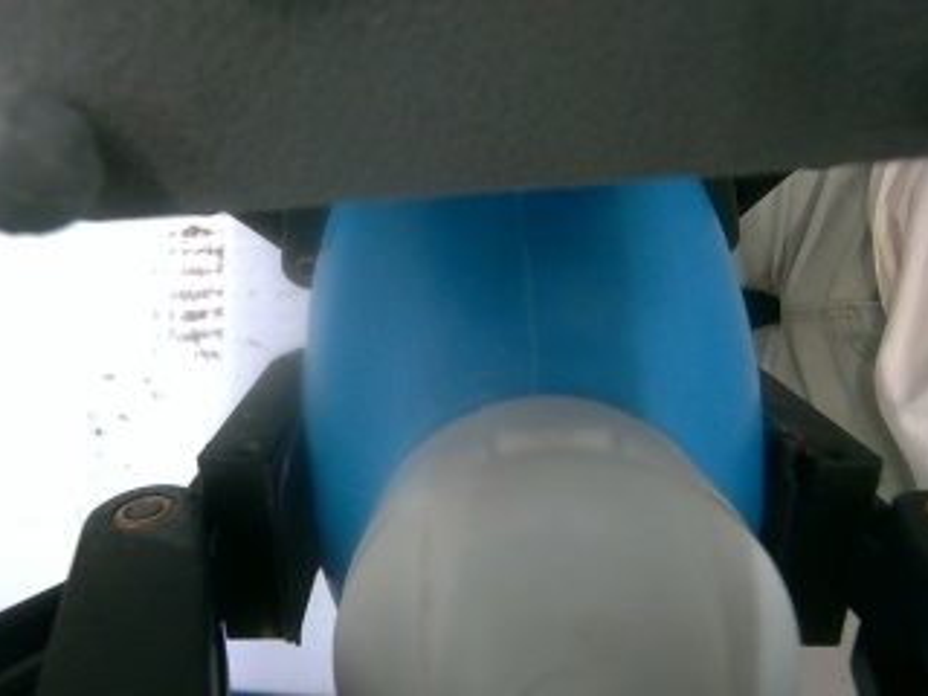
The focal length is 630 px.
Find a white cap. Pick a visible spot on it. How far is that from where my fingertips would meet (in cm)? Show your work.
Where the fingertips would meet: pixel (504, 384), depth ≈ 11.2 cm
White cap: pixel (564, 572), depth ≈ 5.0 cm
Forward = object depth − fingertip depth = 5.0 − 11.2 = -6.2 cm
Right of the fingertips ≈ -0.1 cm
Down from the fingertips ≈ 1.1 cm
Total distance = √(forward² + right² + down²) = √((-6.2)² + (-0.1)² + 1.1²) = 6.3 cm
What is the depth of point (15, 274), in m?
0.345
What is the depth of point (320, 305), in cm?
8.3
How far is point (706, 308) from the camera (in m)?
0.076
